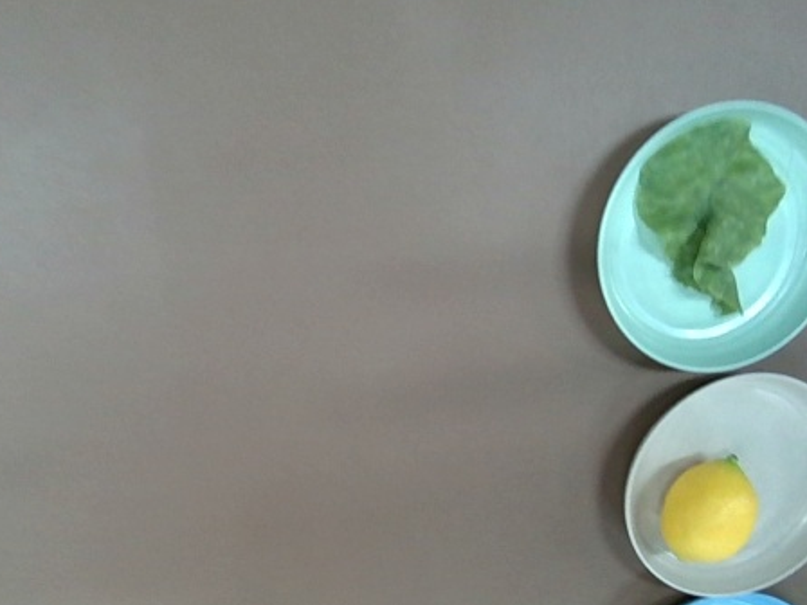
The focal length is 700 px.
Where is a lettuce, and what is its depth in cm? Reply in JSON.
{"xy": [712, 207], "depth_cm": 52.9}
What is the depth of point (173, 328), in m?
0.529
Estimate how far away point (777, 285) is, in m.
0.551
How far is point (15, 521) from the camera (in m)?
0.556
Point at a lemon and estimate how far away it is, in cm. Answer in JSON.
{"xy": [712, 510], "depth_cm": 54.1}
